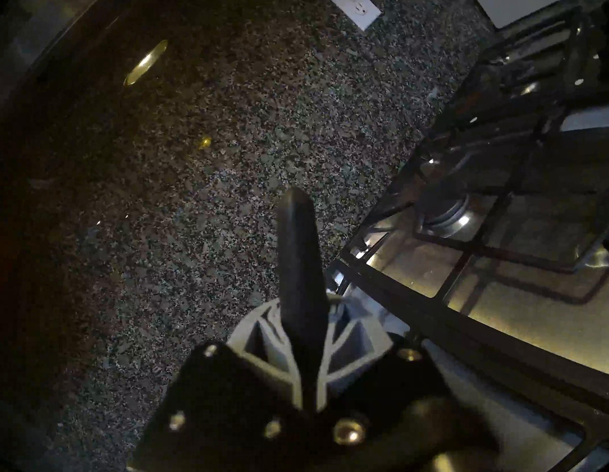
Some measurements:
depth to the spoon handle near x=301, y=275 = 10.5 centimetres
depth offset the spot at pixel x=460, y=82 relative to the spot at pixel x=43, y=215 = 17.6 centimetres
the spot at pixel x=161, y=286 z-depth = 47.0 centimetres
nearer to lens (the spot at pixel x=546, y=64 / the spot at pixel x=282, y=306) = the spot at pixel x=282, y=306
real distance the spoon handle near x=301, y=275 to the spot at pixel x=460, y=82 = 70.0 centimetres
distance camera to the spot at pixel x=161, y=365 = 48.7 centimetres
